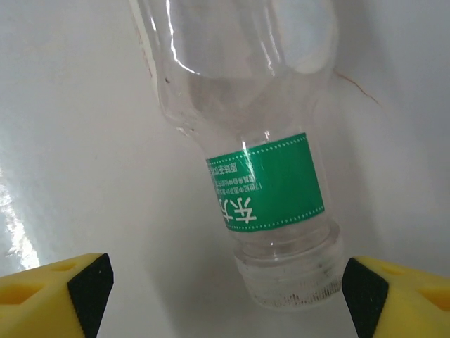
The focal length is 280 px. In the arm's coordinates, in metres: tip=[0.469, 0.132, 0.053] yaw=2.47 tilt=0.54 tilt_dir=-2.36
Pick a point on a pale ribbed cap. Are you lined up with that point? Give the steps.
Pale ribbed cap: pixel (292, 278)
Spot straight below the gripper: (221, 245)
Offset right in the picture ~ 0.020 m
Offset up in the picture ~ -0.002 m
Picture right, in the arm's axes = (cos(yaw), sin(yaw)) = (cos(2.47), sin(2.47)) = (-0.783, 0.622)
Picture up, in the arm's axes = (-sin(yaw), cos(yaw)) = (-0.622, -0.783)
Move = offset right * picture right + offset up * picture up = 0.020 * (-0.783, 0.622) + (-0.002) * (-0.622, -0.783) = (-0.014, 0.014) m
New position = tip + move = (0.469, 0.132) + (-0.014, 0.014) = (0.455, 0.146) m
Length of the move = sqrt((-0.014)**2 + 0.014**2) = 0.01980 m
Lined up (within 0.02 m)? 0.01980 < 0.02, so yes
